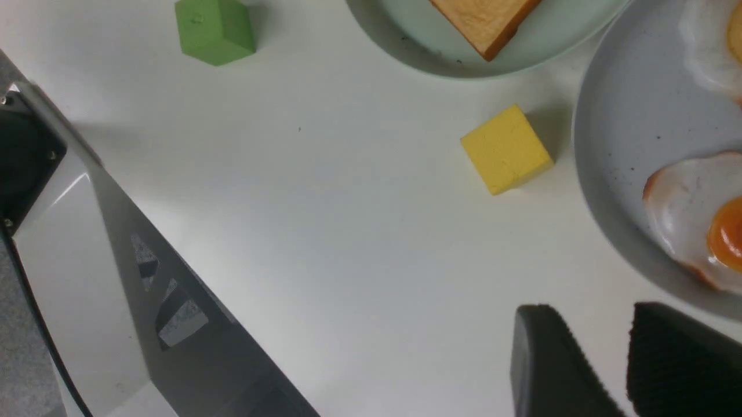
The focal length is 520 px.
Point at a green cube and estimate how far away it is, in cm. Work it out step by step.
Location: (215, 30)
Endpoints: (178, 33), (253, 33)
Apparent size = 253 - 178 = 75 px
Physical size ~ 4.8 cm
Distance = focal length * physical size / apparent size = 520 * 4.8 / 75 = 33.3 cm
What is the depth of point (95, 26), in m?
0.42
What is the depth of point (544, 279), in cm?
30.1
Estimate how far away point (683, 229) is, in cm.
27.0
